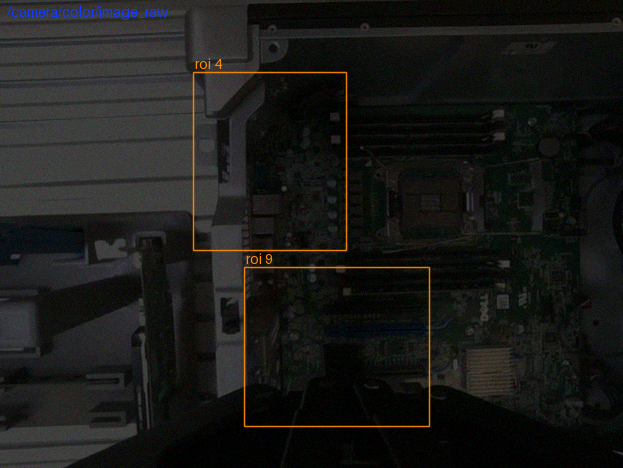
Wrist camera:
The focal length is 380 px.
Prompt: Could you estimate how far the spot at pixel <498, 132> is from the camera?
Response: 337 mm.

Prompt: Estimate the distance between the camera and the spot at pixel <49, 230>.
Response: 293 mm.

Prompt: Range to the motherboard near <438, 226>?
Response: 352 mm.

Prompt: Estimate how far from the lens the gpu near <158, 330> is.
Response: 318 mm.

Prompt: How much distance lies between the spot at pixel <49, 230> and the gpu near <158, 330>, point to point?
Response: 115 mm.

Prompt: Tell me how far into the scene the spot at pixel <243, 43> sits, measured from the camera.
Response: 203 mm.

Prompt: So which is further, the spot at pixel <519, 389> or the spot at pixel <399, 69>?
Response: The spot at pixel <519, 389>.

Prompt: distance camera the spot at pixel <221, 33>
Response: 204 mm.

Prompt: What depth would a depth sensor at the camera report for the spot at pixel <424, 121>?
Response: 350 mm.

